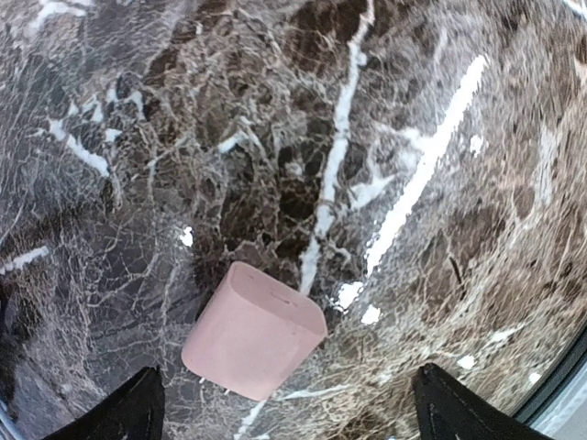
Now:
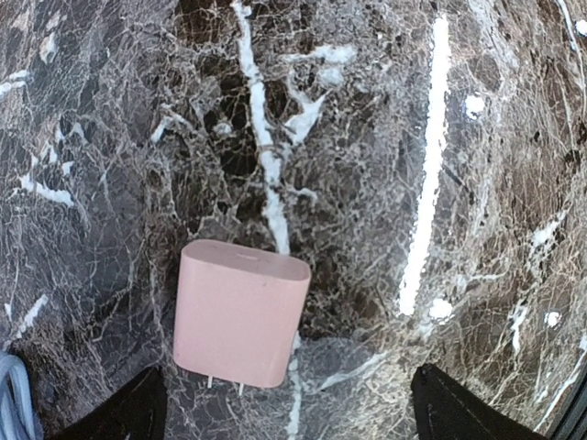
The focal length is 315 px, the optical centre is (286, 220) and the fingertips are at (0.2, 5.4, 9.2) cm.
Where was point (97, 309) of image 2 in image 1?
[103, 281]
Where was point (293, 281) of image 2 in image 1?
[315, 335]
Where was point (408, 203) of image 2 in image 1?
[416, 286]
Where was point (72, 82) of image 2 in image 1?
[145, 43]
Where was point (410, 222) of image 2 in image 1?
[411, 299]
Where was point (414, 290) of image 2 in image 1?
[389, 348]
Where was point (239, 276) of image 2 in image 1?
[276, 322]
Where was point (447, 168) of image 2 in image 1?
[457, 268]
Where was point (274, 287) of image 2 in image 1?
[299, 336]
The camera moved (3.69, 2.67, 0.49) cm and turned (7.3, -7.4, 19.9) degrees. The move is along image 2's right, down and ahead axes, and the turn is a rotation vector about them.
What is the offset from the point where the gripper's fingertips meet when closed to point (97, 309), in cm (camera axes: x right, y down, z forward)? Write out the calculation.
Match in image 1: (103, 281)
Lens distortion: too large to triangulate
Depth by eye ≈ 12.4 cm
Right of the camera ≈ -8.7 cm
Down from the camera ≈ 4.1 cm
From the fingertips = (right, down, depth) - fingertips = (-8.7, 4.1, 12.4) - (0.2, 5.4, 9.2) = (-8.9, -1.3, 3.2) cm
If I closed now, would that point be between the fingertips? no
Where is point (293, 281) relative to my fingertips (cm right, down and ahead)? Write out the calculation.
Match in image 1: (315, 335)
Lens distortion: small
Without the rotation = (315, 335) rotated by (-7.3, 7.4, -19.9) degrees = (407, 360)
Parallax in x = 407 - 293 = 114 px
Pixels from centre = 407 - 286 = 121 px
Depth = (focal length * move right - pixels from centre * move ahead) / parallax = (315 * 3.69 - 121 * 0.49) / 114 = (1162.35 - 59.29) / 114 = 1103.06 / 114 = 9.7 cm
Right of the camera = (x - centre x) * depth / focal length = (293 - 286) * 9.7 / 315 = 0.2 cm
Down from the camera = (y - centre y) * depth / focal length = (281 - 220) * 9.7 / 315 = 1.9 cm
From the fingertips = (right, down, depth) - fingertips = (0.2, 1.9, 9.7) - (0.2, 5.4, 9.2) = (0.0, -3.5, 0.5) cm
If I closed now, would that point be between the fingertips? no
